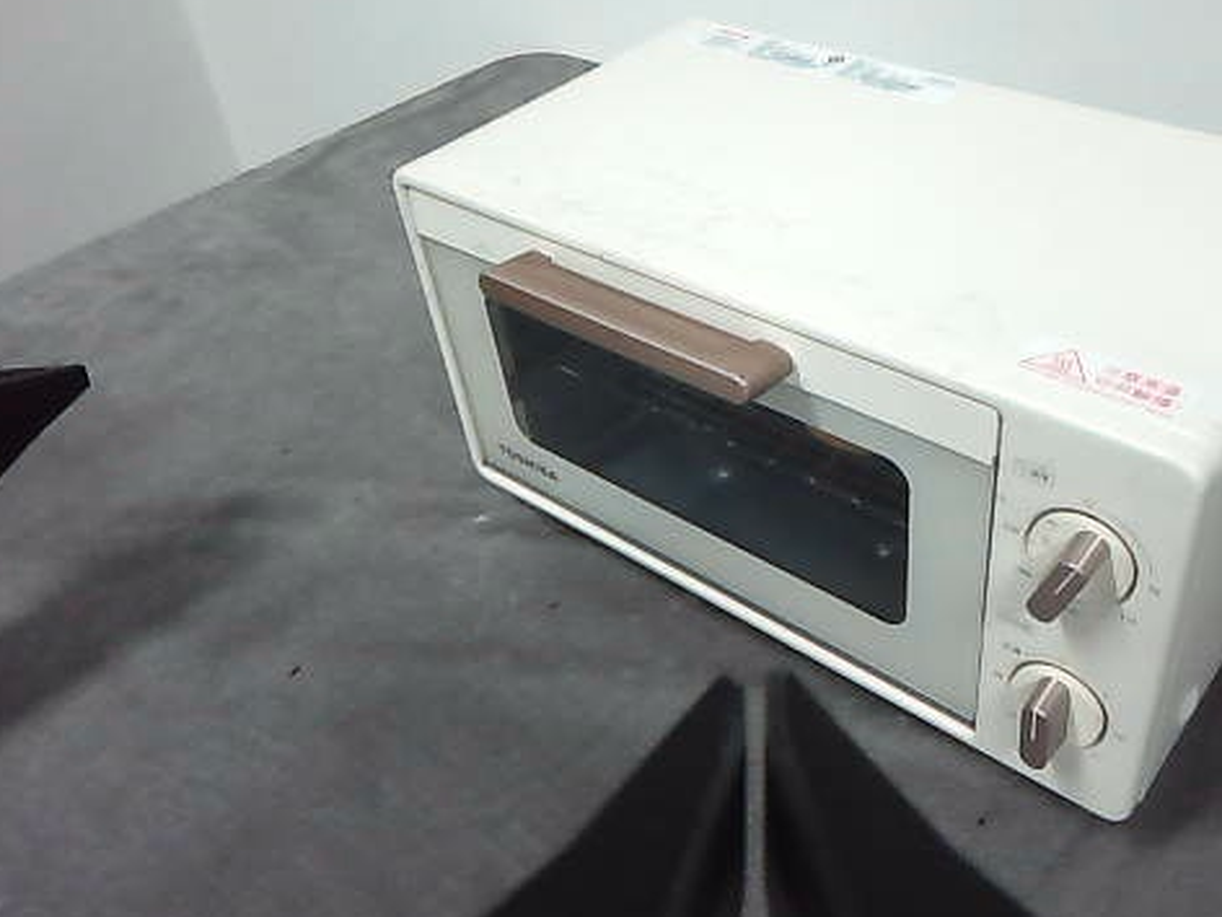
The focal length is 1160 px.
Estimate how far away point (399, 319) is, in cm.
78.7
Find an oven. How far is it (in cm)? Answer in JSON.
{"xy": [910, 387], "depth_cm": 38.5}
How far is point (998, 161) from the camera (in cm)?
48.3
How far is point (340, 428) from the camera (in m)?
0.698
